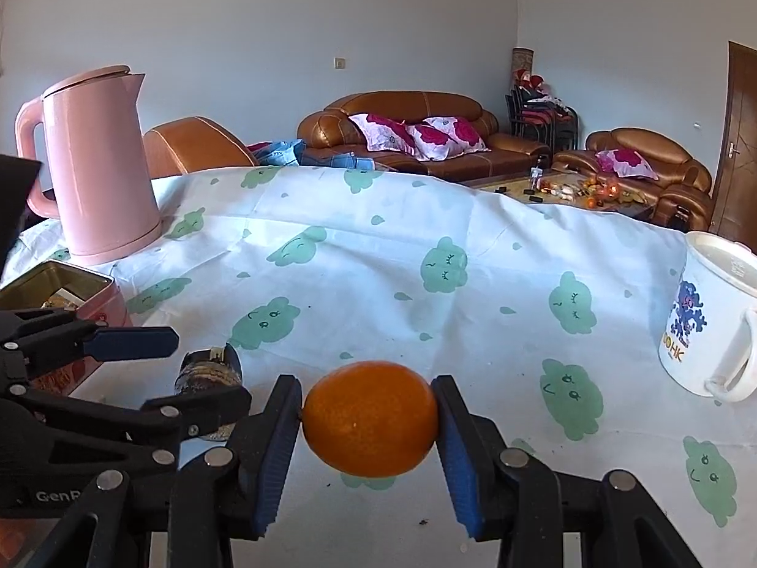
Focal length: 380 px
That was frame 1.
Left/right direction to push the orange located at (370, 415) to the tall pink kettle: left.
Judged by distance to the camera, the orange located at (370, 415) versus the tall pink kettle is closer.
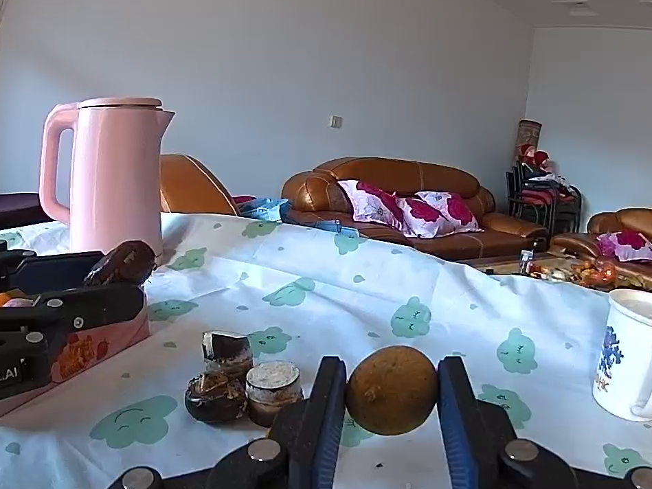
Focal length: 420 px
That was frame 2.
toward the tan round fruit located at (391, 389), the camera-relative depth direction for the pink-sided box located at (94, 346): closer
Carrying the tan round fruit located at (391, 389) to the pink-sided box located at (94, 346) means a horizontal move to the left in the frame.
